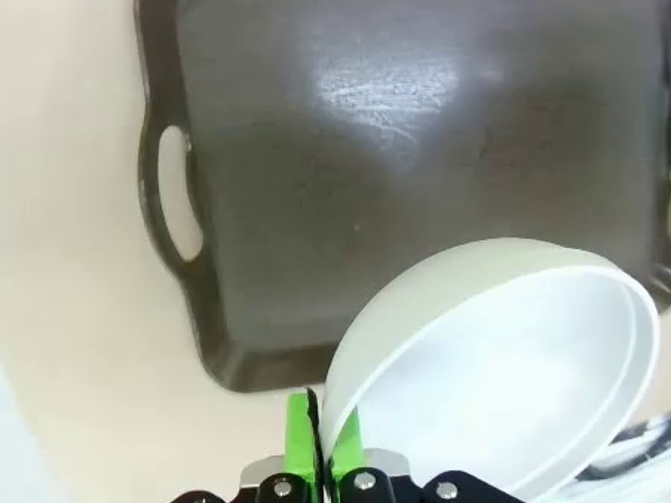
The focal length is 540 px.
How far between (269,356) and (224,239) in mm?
93

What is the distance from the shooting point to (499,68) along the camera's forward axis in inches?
13.35

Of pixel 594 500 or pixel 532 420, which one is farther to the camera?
pixel 594 500

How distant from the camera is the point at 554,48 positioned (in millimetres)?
344

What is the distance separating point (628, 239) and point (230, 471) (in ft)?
1.284

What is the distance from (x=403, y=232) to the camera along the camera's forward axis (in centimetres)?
36.5

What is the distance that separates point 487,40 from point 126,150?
241 mm

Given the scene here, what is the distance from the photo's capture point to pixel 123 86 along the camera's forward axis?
28.7 centimetres

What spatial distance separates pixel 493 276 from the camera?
0.123 m

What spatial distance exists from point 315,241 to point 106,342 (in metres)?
0.159

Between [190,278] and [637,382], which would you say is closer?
[637,382]

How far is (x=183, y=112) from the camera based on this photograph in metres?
0.300

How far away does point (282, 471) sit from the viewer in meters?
0.109

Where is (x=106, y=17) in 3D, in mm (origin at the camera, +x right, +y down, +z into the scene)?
(-130, -135, 269)

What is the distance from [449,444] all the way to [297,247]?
0.638 ft

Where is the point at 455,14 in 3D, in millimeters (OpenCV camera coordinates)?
(79, -150, 317)

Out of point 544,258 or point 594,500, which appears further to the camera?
point 594,500

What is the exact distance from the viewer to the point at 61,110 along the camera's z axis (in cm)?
28.2

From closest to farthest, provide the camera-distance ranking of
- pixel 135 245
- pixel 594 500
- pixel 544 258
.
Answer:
pixel 544 258
pixel 135 245
pixel 594 500

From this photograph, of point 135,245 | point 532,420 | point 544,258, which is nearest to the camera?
point 544,258

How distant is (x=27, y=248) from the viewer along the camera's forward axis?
30.5cm

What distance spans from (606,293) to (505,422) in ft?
0.206

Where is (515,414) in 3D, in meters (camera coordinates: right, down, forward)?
(0.067, 0.060, 0.186)
